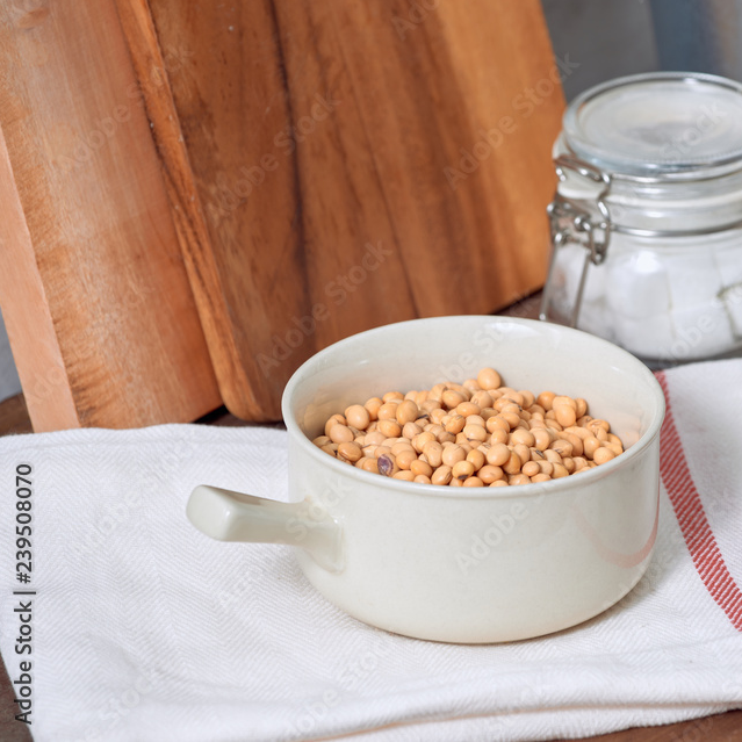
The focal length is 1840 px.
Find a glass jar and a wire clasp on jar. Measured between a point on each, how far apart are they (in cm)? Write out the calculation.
Glass jar: pixel (672, 218), depth ≈ 65.1 cm
Wire clasp on jar: pixel (577, 228), depth ≈ 66.3 cm
Offset in the image plane ≈ 3.4 cm
Depth offset = 66.3 - 65.1 = 1.2 cm
Straight-line distance = √(offset in the image plane² + depth offset²) = √(3.4² + 1.2²) = 3.6 cm
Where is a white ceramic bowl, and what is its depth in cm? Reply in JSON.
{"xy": [459, 526], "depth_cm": 51.3}
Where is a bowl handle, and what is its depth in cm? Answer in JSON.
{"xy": [267, 523], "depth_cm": 52.0}
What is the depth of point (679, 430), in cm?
63.9
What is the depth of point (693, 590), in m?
0.566
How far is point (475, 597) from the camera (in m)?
0.524
